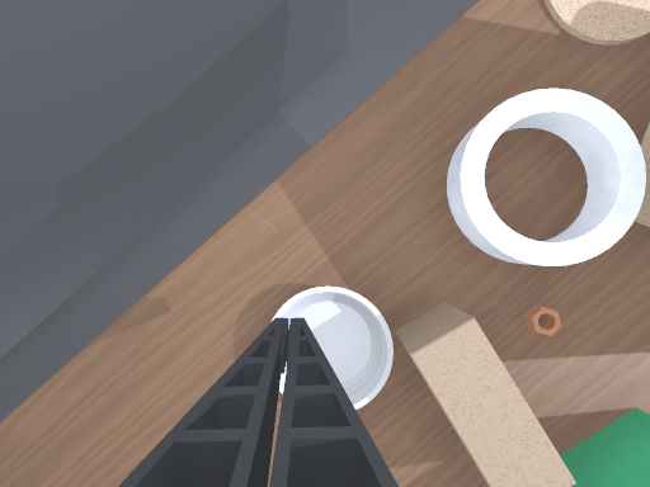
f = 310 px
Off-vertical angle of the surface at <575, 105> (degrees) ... 90
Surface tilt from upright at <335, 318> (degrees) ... 90
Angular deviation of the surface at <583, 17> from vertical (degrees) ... 90
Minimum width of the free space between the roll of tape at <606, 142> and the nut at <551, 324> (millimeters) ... 27
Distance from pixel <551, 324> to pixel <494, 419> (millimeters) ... 80
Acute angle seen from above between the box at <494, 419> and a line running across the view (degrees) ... 59
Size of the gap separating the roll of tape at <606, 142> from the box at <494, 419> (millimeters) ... 42
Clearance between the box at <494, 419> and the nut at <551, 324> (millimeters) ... 37
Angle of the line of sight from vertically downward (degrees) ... 3
